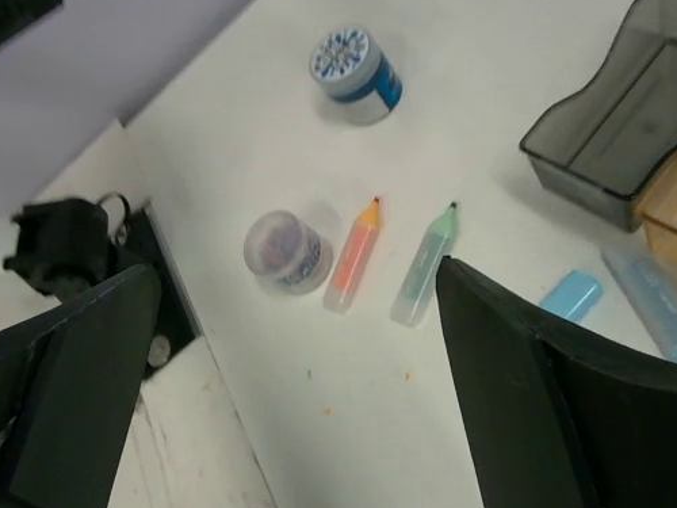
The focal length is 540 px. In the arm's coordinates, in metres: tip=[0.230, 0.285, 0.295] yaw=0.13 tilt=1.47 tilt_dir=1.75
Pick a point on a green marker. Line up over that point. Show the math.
Green marker: at (416, 290)
Going straight down, the gripper lands at: (510, 429)
Error right in the picture ≈ -0.050 m
Error up in the picture ≈ 0.107 m
Picture right, in the arm's axes = (cos(yaw), sin(yaw)) = (cos(0.13), sin(0.13)) = (0.992, 0.130)
Picture up, in the arm's axes = (-sin(yaw), cos(yaw)) = (-0.130, 0.992)
Move = error right * picture right + error up * picture up = -0.050 * (0.992, 0.130) + 0.107 * (-0.130, 0.992) = (-0.064, 0.100) m
New position = tip + move = (0.230, 0.285) + (-0.064, 0.100) = (0.166, 0.385) m
Distance to move = sqrt((-0.064)^2 + 0.100^2) = 0.119 m
Lined up before the move (within 0.02 m)? 0.119 >= 0.02, so no
